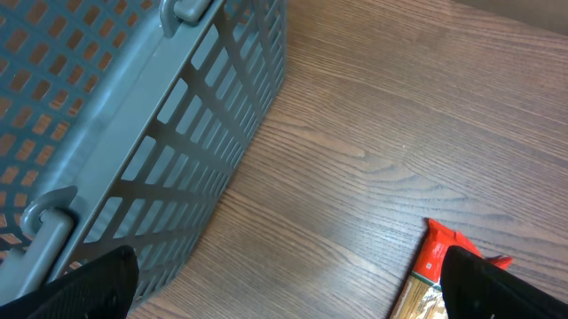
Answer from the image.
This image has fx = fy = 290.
**Question:** I need the offset from my fingertips to the grey plastic basket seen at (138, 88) along my own left/right, up/down and forward/back axes.
[A] left 7 cm, then down 4 cm, then forward 6 cm
[B] right 7 cm, then down 4 cm, then forward 6 cm
[C] left 7 cm, then up 4 cm, then forward 6 cm
[D] right 7 cm, then up 4 cm, then forward 6 cm
**Answer:** C

